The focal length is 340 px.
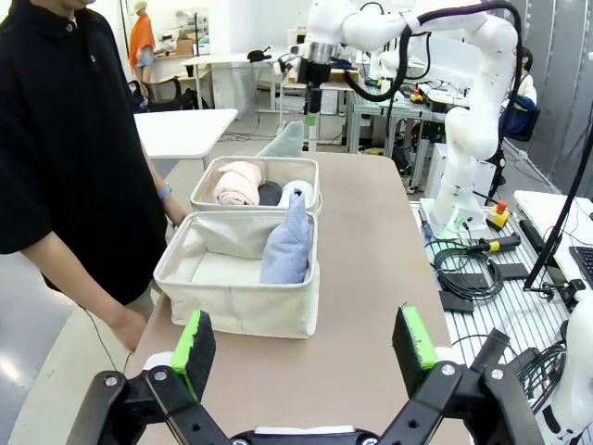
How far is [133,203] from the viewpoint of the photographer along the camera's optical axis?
0.692m

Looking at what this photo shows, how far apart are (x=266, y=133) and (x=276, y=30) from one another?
4.752 feet

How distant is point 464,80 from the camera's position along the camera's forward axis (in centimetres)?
233.1

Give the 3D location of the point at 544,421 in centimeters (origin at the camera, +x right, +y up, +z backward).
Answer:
(43.4, -33.9, -39.3)

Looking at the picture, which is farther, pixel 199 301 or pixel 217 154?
pixel 217 154

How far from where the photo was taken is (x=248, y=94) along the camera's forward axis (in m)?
4.116

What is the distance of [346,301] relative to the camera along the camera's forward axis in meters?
0.666

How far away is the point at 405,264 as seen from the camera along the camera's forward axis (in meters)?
0.753

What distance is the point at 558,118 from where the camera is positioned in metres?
2.722

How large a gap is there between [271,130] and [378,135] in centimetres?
144.7

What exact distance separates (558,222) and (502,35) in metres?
0.482

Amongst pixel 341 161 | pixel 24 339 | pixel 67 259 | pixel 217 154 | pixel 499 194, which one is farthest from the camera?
pixel 217 154

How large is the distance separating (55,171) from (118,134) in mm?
162

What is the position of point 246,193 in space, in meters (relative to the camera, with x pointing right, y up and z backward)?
(-0.107, 0.072, -0.723)

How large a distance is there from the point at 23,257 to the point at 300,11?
4005mm

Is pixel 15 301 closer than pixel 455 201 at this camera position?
No

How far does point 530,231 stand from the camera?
1.033 m

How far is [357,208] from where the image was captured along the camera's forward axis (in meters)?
0.938

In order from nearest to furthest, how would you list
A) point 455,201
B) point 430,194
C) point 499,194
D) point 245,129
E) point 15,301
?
point 455,201, point 15,301, point 430,194, point 499,194, point 245,129

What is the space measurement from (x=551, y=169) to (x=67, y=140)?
13.714 feet

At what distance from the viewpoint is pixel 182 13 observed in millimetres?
3604

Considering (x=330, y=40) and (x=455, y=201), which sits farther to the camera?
(x=455, y=201)

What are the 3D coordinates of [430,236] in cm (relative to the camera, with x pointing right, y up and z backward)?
(45.1, -3.4, -106.0)
